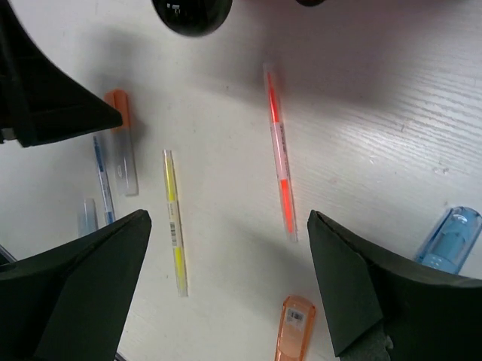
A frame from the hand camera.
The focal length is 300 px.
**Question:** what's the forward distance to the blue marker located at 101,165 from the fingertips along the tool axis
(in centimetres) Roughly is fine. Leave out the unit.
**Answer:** 16

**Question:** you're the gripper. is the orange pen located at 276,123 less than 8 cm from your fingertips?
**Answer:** No

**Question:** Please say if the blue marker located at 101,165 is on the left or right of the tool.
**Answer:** left

